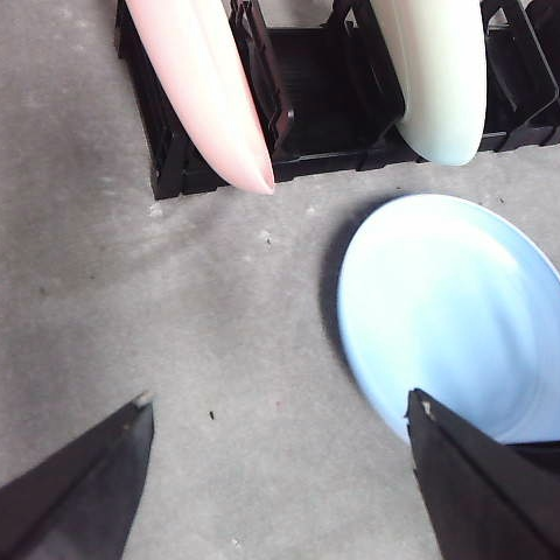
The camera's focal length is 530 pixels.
(1) Would a person facing the camera need to reach to their right to get the blue plate at (455,309)?
A: no
B: yes
Solution: A
(2) For the shortest reach from an image edge to the blue plate at (455,309), should the arm enter from the right or left edge?
A: right
B: left
Solution: A
